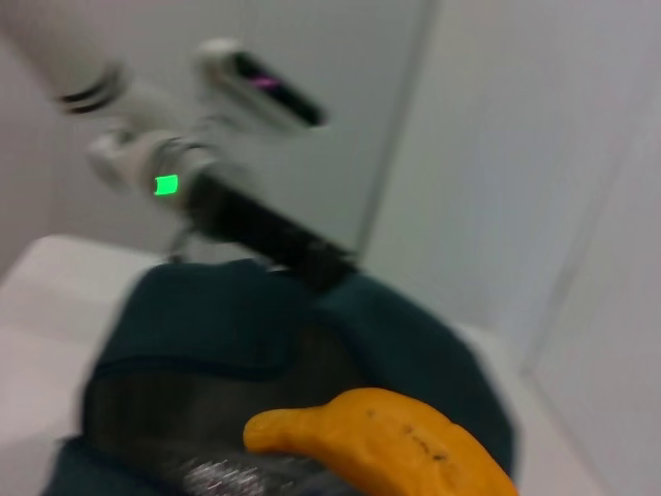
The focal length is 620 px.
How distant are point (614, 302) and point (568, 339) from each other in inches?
3.13

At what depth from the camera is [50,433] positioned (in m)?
0.48

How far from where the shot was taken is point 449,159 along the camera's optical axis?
40.64 inches

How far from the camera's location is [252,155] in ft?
4.59

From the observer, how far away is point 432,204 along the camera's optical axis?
1.08m

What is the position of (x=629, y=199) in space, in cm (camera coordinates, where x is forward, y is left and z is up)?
(61.8, -28.6, 4.9)

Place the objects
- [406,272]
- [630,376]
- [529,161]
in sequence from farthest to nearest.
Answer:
1. [406,272]
2. [529,161]
3. [630,376]

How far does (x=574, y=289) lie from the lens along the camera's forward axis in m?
0.68

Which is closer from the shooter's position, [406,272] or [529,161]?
[529,161]

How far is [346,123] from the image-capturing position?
4.528 feet

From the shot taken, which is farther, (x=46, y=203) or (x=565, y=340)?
(x=46, y=203)

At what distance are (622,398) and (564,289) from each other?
14.3 cm

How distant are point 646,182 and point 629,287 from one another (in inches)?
4.00

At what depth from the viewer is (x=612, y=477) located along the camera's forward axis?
1.943ft

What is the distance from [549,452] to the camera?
2.159ft

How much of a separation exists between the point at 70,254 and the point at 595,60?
0.64m

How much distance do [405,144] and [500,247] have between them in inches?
17.66

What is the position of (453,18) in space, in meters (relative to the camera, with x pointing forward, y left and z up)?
(1.090, -0.202, 0.402)

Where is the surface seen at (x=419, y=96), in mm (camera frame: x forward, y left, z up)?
(1192, -157, 292)

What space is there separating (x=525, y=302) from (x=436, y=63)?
0.55 metres

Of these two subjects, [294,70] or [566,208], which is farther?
[294,70]

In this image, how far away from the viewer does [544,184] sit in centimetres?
76.3

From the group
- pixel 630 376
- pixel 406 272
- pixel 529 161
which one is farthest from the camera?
pixel 406 272
